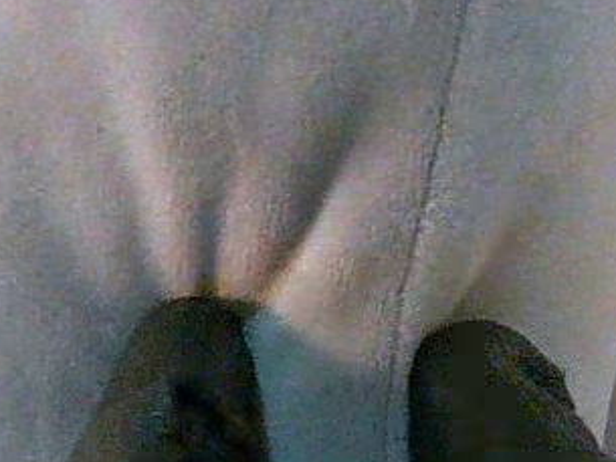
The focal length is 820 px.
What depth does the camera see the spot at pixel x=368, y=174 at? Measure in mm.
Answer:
The spot at pixel x=368, y=174 sits about 87 mm away.
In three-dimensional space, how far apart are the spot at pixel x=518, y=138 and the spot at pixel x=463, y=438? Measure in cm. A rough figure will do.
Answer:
Around 3 cm, point to point.
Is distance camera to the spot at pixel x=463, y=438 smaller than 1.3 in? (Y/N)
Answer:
N
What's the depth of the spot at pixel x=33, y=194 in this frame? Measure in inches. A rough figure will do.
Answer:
Approximately 4 in.
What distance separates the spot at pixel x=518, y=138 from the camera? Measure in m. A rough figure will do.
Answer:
Roughly 0.09 m.
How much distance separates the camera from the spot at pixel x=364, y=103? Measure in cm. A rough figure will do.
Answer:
8 cm.
